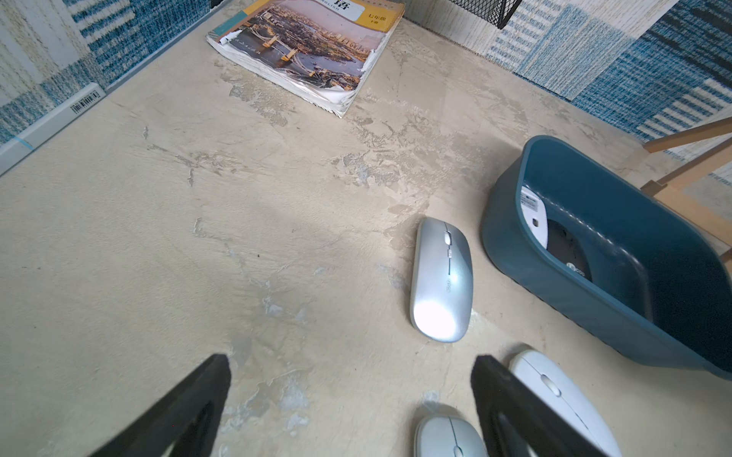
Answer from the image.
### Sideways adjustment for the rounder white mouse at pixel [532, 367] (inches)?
The lateral move that lines the hand up with the rounder white mouse at pixel [532, 367] is 6.0 inches right.

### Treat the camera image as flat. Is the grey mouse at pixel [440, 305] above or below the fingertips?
The grey mouse at pixel [440, 305] appears above the fingertips in the camera image.

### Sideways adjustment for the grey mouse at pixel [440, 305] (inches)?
The lateral move that lines the hand up with the grey mouse at pixel [440, 305] is 2.8 inches right.

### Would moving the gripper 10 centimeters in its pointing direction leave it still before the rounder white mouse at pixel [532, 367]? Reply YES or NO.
NO.

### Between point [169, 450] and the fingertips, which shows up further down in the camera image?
In the camera image, point [169, 450] appears further down.

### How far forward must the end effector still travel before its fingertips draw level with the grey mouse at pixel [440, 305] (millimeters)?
The approach-axis offset between the TCP and the grey mouse at pixel [440, 305] is 97 millimeters.

